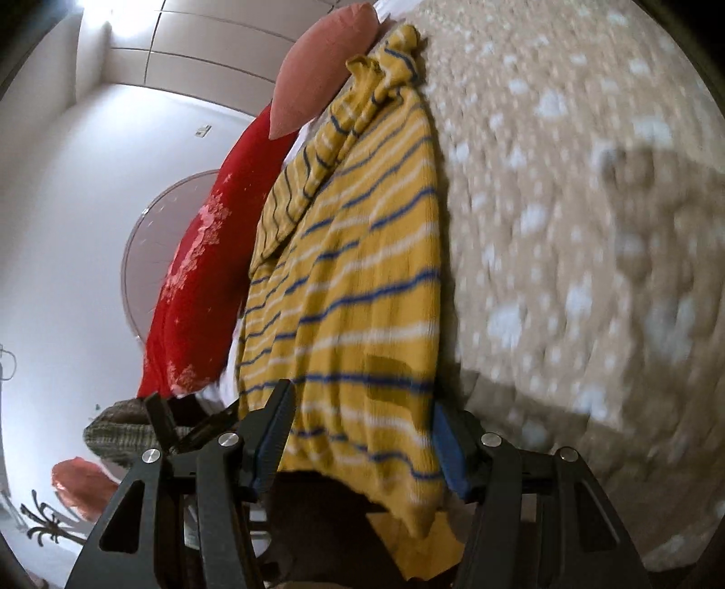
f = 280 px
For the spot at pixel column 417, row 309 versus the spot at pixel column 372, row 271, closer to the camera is the spot at pixel column 417, row 309.
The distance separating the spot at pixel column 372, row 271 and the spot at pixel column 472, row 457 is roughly 11 cm.
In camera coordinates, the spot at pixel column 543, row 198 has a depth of 8 cm.
